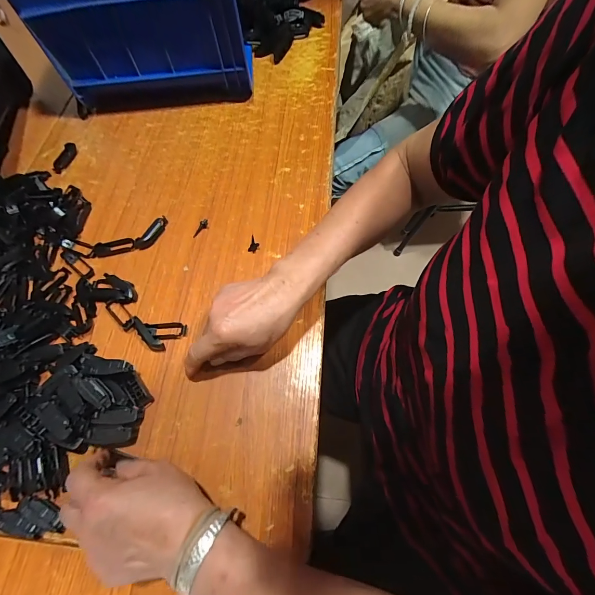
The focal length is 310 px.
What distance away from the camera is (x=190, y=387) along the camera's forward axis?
35.6 centimetres

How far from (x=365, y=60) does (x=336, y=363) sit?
2.356 feet

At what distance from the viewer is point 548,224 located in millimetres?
193

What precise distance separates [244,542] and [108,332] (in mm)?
290

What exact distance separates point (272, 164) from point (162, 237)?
203 millimetres

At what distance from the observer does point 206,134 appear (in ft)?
1.716

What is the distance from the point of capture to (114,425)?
0.326 meters

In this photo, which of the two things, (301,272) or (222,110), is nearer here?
(301,272)

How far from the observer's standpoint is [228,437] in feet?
1.091

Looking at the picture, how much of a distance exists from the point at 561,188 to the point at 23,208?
1.932 ft

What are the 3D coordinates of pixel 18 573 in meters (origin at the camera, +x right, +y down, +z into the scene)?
(-0.263, 0.261, 0.292)

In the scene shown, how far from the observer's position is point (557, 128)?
0.183 m

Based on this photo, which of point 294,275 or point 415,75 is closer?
point 294,275

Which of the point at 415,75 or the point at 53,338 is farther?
the point at 415,75

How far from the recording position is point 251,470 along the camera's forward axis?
1.048 feet

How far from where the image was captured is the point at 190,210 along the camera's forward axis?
1.514 feet

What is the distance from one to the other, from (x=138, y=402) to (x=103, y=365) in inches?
2.19

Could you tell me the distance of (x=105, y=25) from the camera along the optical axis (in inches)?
17.18

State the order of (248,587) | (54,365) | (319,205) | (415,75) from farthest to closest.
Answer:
(415,75), (319,205), (54,365), (248,587)

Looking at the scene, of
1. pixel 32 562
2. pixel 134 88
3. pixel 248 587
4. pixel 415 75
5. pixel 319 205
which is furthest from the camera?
pixel 415 75

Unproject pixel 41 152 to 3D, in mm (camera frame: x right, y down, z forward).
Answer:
(-434, -245, 524)

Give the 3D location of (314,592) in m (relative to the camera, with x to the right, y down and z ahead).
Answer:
(0.013, 0.219, 0.230)

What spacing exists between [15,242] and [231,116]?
0.377 metres
